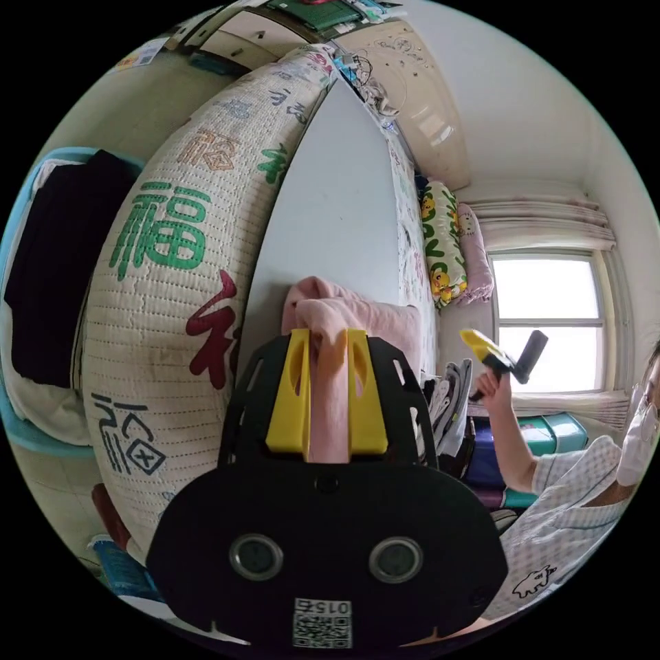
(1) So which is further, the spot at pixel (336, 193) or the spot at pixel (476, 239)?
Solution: spot at pixel (476, 239)
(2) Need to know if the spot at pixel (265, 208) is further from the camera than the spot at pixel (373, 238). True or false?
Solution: False.
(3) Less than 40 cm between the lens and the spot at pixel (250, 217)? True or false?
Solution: True.
